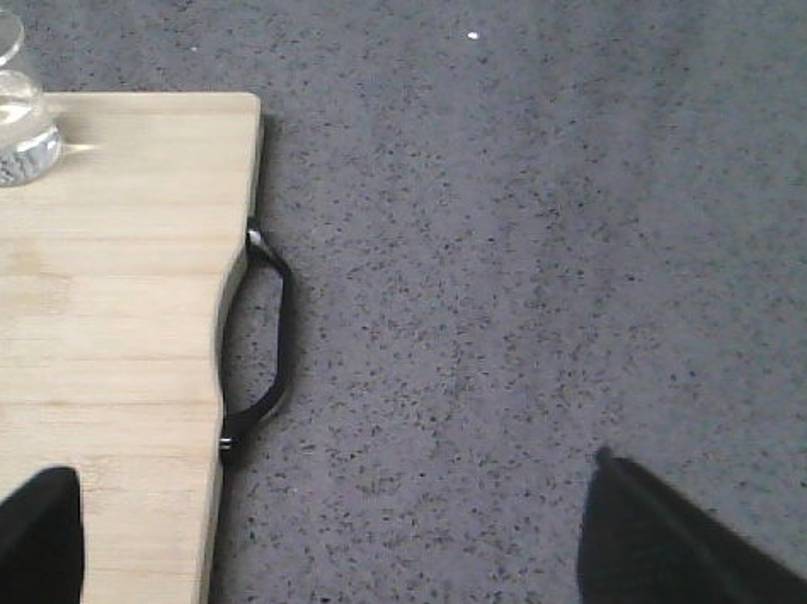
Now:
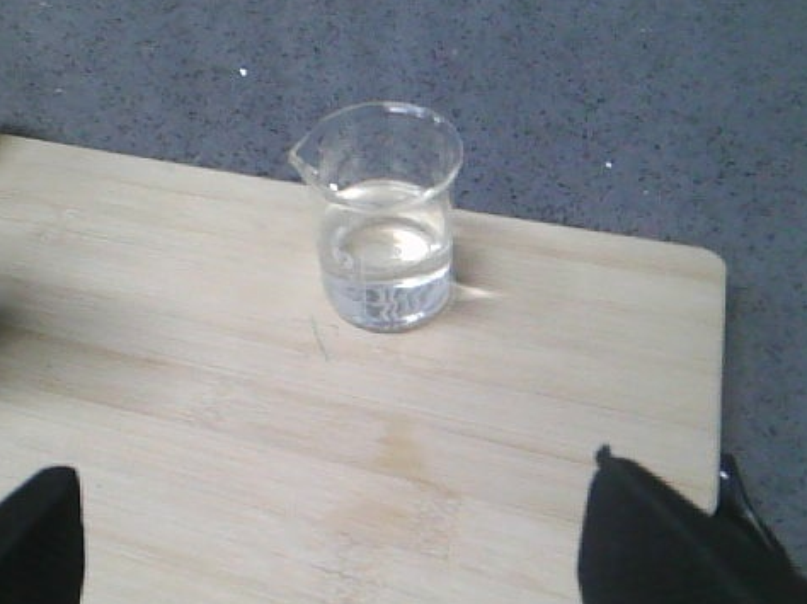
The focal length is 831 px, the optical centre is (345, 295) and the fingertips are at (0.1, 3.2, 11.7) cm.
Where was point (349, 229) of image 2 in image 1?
out of view
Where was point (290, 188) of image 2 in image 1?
out of view
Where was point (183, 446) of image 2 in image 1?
out of view
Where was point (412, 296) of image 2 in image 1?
[29, 157]
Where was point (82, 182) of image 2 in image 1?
out of view
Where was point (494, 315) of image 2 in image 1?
[96, 160]
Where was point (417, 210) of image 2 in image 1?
[11, 86]
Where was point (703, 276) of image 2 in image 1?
[244, 110]
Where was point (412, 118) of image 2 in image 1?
out of view
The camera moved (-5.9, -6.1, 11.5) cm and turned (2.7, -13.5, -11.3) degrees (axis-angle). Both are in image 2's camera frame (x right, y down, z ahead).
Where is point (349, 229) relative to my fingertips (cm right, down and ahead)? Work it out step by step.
Same point in image 1: out of view, so can't triangulate
Depth by eye ≈ 25.2 cm
Right of the camera = (x - centre x) · depth / focal length = (349 - 345) · 25.2 / 831 = 0.1 cm
Down from the camera = (y - centre y) · depth / focal length = (229 - 295) · 25.2 / 831 = -2.0 cm
From the fingertips = (right, down, depth) - fingertips = (0.1, -2.0, 25.2) - (0.1, 3.2, 11.7) = (0.0, -5.2, 13.5) cm
Is that point where the fingertips would close? no
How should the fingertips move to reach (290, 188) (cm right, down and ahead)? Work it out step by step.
Same point in image 1: out of view, so can't triangulate
Depth by eye ≈ 33.3 cm
Right of the camera = (x - centre x) · depth / focal length = (290 - 345) · 33.3 / 831 = -2.2 cm
Down from the camera = (y - centre y) · depth / focal length = (188 - 295) · 33.3 / 831 = -4.3 cm
From the fingertips = (right, down, depth) - fingertips = (-2.2, -4.3, 33.3) - (0.1, 3.2, 11.7) = (-2.3, -7.5, 21.6) cm
Is that point where the fingertips would close? no
